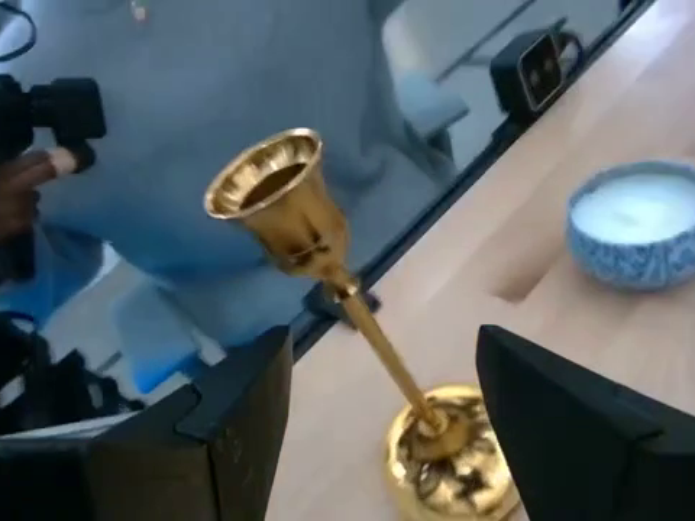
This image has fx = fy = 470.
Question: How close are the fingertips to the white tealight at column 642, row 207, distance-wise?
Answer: approximately 17.9cm

